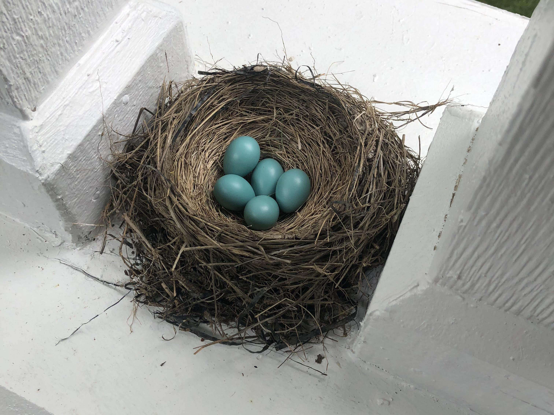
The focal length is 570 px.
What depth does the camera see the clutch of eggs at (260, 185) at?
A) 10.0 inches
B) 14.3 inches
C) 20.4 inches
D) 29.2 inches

B

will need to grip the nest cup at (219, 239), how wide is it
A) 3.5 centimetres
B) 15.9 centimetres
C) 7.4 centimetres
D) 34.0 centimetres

B

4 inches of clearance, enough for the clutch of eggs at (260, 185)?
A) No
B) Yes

B

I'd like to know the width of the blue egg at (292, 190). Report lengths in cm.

2.0 centimetres

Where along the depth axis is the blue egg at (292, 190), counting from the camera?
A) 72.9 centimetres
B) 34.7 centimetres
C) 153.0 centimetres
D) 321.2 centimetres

B

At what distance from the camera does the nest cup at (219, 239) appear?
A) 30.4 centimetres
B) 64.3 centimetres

A

